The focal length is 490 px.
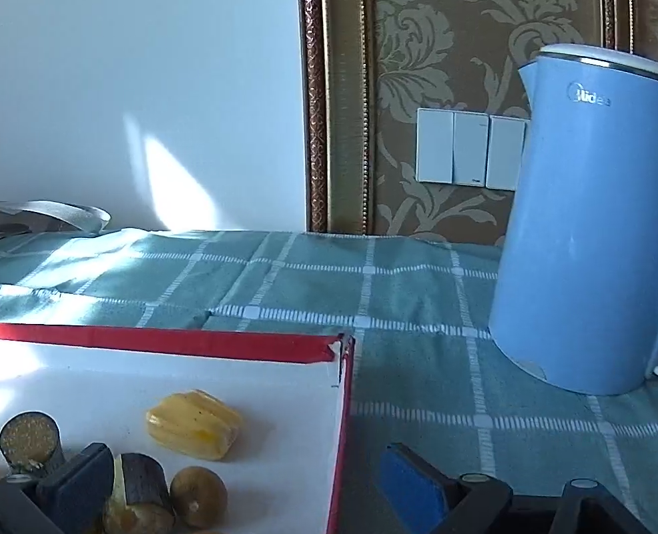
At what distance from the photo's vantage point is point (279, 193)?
0.696 m

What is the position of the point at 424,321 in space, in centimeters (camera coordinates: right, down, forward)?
(7.9, 4.3, 40.3)

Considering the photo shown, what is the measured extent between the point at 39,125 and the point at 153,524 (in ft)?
2.417

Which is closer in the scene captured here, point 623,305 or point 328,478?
point 328,478

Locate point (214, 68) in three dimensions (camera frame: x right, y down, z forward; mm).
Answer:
(-147, -277, 638)

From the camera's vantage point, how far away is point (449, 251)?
524mm

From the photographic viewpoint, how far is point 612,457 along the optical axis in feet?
0.863

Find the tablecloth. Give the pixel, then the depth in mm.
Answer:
[553, 441], 278 mm

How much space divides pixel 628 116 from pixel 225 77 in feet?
1.717

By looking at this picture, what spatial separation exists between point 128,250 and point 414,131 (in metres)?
0.359

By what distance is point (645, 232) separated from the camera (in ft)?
0.929

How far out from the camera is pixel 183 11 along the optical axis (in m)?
0.605

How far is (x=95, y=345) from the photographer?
323 millimetres

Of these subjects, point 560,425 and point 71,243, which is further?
point 71,243

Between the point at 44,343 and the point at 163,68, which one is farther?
the point at 163,68

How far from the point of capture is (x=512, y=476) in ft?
0.832

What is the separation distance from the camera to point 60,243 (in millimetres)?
554

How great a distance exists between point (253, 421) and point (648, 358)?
289 millimetres
